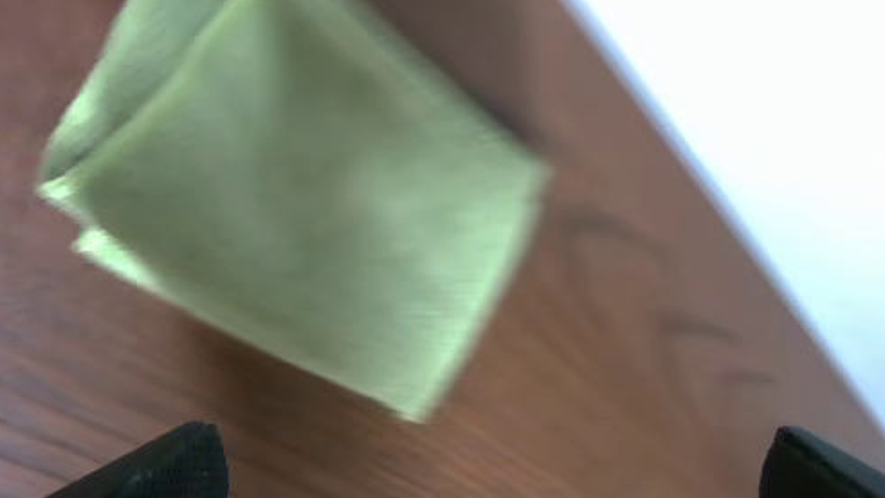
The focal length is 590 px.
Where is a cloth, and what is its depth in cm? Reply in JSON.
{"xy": [292, 184], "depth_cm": 21.0}
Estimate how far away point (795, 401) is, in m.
0.508
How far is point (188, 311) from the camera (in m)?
0.201
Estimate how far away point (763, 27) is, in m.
0.315
